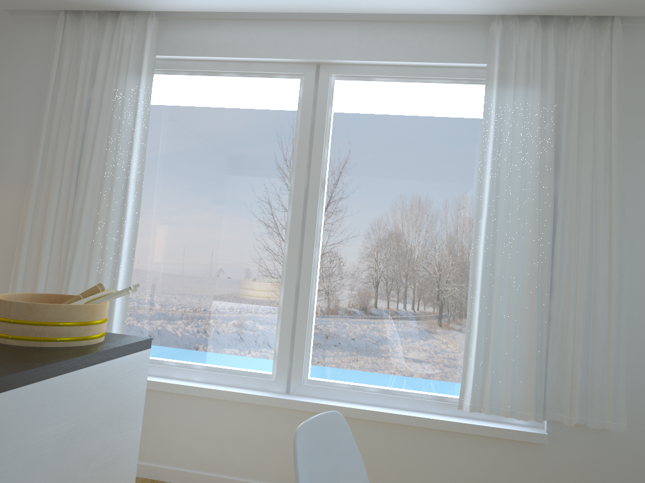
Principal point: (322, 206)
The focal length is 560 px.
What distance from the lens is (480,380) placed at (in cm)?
282

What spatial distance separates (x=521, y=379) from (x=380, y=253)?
3.18 ft

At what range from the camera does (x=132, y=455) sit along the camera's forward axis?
2.06 metres

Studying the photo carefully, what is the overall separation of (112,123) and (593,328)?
2.88 meters

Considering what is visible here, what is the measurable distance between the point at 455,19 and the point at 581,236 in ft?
4.47

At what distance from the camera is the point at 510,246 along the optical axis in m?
2.87

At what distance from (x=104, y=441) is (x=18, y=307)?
528mm

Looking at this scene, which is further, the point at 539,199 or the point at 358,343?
the point at 358,343

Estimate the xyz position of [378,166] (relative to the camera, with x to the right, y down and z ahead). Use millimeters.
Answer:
(325, -231, 3211)

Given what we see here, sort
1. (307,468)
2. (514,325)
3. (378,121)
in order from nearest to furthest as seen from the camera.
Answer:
(307,468) < (514,325) < (378,121)

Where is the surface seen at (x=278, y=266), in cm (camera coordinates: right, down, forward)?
(-25, 35, 324)

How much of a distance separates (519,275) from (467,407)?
0.72 metres

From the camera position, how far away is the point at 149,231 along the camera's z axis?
3.40 meters

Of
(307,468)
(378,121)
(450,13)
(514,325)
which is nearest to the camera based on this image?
(307,468)

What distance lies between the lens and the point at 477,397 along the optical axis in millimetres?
2806

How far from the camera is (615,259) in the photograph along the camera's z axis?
278 cm

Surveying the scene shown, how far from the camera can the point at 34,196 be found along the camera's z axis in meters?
3.39

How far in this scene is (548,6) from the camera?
9.39ft

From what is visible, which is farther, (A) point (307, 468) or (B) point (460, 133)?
(B) point (460, 133)

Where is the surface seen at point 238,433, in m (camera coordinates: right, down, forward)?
(-0.47, 1.26, 3.08)

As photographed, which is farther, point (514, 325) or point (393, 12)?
point (393, 12)

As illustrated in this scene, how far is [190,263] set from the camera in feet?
10.9

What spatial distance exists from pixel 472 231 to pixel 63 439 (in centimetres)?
221
